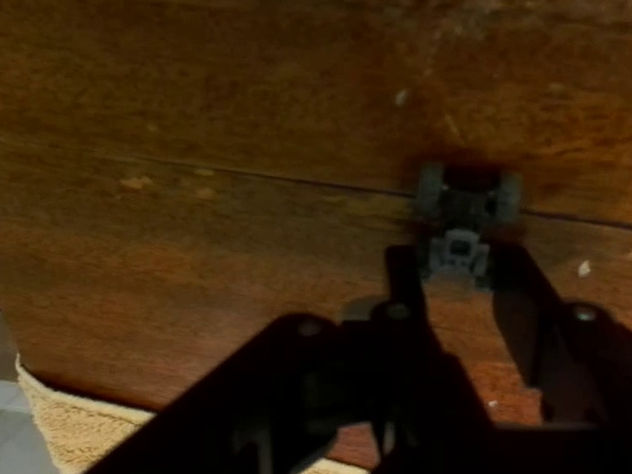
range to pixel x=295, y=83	0.149 meters
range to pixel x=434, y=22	0.132 meters
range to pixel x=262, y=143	0.164 meters
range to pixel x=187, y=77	0.155 meters
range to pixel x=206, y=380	0.105 meters
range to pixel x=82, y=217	0.199 meters
